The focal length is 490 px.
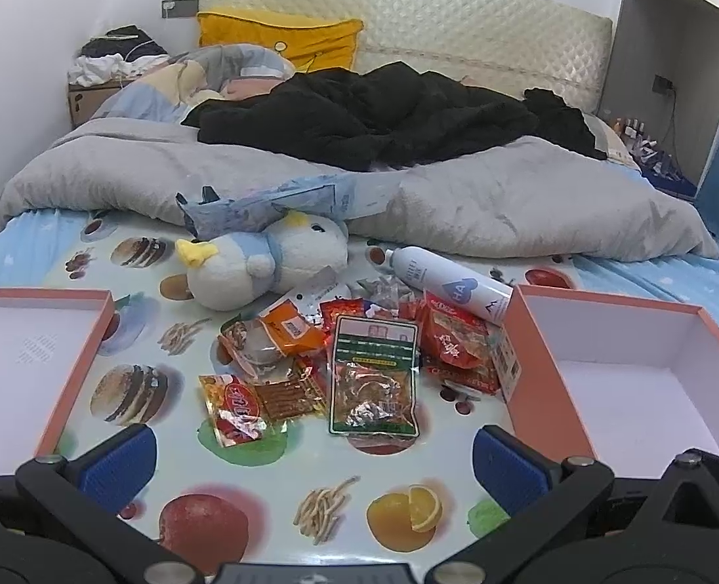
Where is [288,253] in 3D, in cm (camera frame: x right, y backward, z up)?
(-9.3, -64.4, 5.2)

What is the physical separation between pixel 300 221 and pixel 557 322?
0.374 meters

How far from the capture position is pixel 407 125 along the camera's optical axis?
1.033 meters

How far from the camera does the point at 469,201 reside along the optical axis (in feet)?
2.932

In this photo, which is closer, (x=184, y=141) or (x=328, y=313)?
(x=328, y=313)

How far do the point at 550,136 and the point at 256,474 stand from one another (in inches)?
59.53

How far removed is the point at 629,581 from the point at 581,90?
2.375 metres

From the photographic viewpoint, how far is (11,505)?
0.069 m

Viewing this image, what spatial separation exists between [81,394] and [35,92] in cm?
147.5

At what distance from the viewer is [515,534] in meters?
0.069

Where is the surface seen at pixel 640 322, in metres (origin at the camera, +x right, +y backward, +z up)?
(0.408, -0.626, -0.039)

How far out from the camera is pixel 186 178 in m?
0.804

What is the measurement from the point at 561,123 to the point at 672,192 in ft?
2.501

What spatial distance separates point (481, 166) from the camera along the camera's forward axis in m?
0.976

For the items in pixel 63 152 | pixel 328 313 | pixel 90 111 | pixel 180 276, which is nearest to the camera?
pixel 328 313

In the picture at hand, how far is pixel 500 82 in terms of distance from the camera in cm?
196.4

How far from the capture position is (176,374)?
0.541 metres

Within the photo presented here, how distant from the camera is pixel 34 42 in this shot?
4.174ft

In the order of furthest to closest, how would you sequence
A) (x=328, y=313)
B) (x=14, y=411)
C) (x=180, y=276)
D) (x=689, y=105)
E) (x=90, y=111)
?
1. (x=689, y=105)
2. (x=90, y=111)
3. (x=180, y=276)
4. (x=328, y=313)
5. (x=14, y=411)

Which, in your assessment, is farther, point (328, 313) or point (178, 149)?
point (178, 149)

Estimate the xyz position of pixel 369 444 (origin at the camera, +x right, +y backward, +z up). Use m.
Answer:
(0.012, -0.501, -0.160)

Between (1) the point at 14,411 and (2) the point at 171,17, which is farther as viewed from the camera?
(2) the point at 171,17

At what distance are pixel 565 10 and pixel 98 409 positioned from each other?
227.1cm
